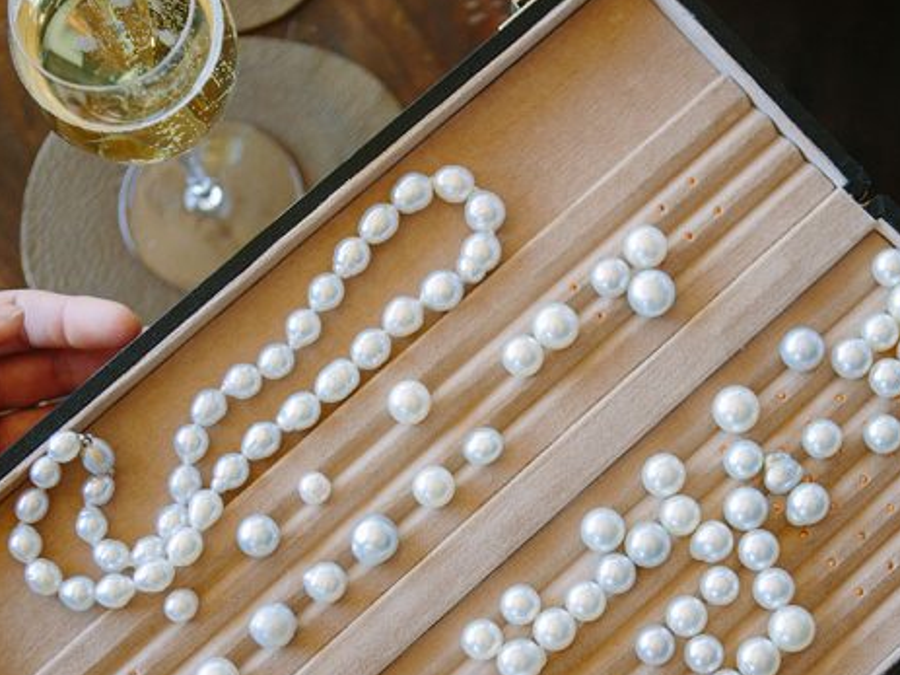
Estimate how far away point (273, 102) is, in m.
0.844
